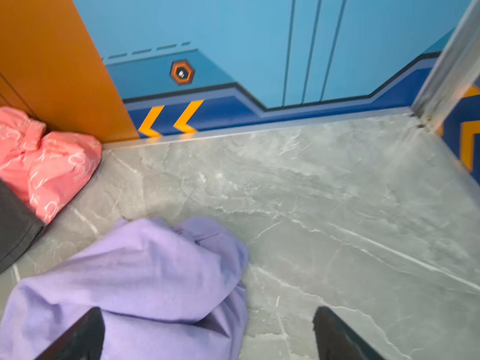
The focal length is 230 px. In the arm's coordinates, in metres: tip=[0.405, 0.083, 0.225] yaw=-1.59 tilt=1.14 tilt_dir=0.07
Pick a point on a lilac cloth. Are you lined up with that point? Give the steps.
Lilac cloth: at (160, 275)
Spot straight below the gripper: (239, 356)
Error right in the image ≈ -0.075 m
Error up in the image ≈ 0.065 m
Image right, in the arm's axes = (cos(yaw), sin(yaw)) = (cos(-1.59), sin(-1.59)) = (-0.019, -1.000)
Image up, in the arm's axes = (-sin(yaw), cos(yaw)) = (1.000, -0.019)
Move = error right × image right + error up × image up = -0.075 × (-0.019, -1.000) + 0.065 × (1.000, -0.019) = (0.066, 0.074) m
Target = tip + move = (0.405, 0.083) + (0.066, 0.074) = (0.471, 0.157) m
Distance to move = √(0.066² + 0.074²) = 0.099 m
Lined up (within 0.02 m)? 0.099 ≥ 0.02, so no
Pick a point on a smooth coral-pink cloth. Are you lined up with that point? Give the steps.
Smooth coral-pink cloth: at (45, 167)
Spot straight below the gripper: (239, 356)
Error right in the image ≈ -0.302 m
Error up in the image ≈ 0.249 m
Image right, in the arm's axes = (cos(yaw), sin(yaw)) = (cos(-1.59), sin(-1.59)) = (-0.019, -1.000)
Image up, in the arm's axes = (-sin(yaw), cos(yaw)) = (1.000, -0.019)
Move = error right × image right + error up × image up = -0.302 × (-0.019, -1.000) + 0.249 × (1.000, -0.019) = (0.255, 0.297) m
Target = tip + move = (0.405, 0.083) + (0.255, 0.297) = (0.660, 0.380) m
Distance to move = √(0.255² + 0.297²) = 0.391 m
Lined up (within 0.02 m)? 0.391 ≥ 0.02, so no
